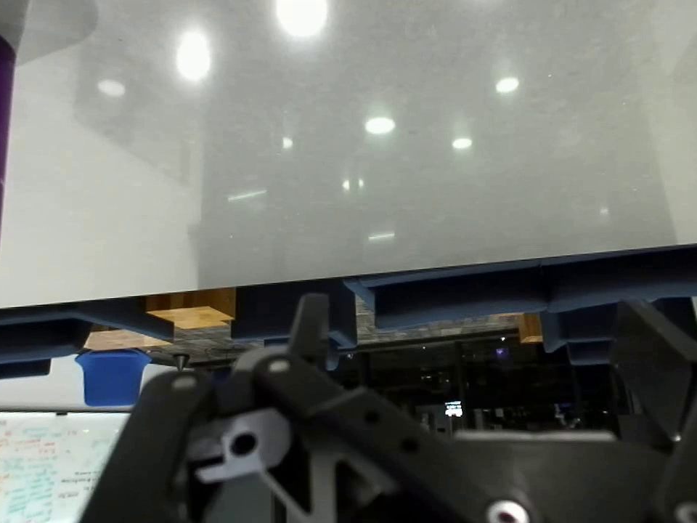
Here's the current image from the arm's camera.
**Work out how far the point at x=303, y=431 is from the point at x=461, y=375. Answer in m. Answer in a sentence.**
Measured in 3D, the distance from the point at x=303, y=431 to the point at x=461, y=375 is 6.39 metres.

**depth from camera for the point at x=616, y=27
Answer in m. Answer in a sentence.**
The distance between the lens and the point at x=616, y=27 is 0.39 metres.

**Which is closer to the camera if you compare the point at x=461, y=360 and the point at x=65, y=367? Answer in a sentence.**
Weighing the point at x=461, y=360 against the point at x=65, y=367 for camera distance, the nearer is the point at x=65, y=367.

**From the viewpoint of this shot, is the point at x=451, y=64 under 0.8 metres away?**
Yes

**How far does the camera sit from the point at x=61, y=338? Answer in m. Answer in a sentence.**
The distance from the camera to the point at x=61, y=338 is 2.75 metres.

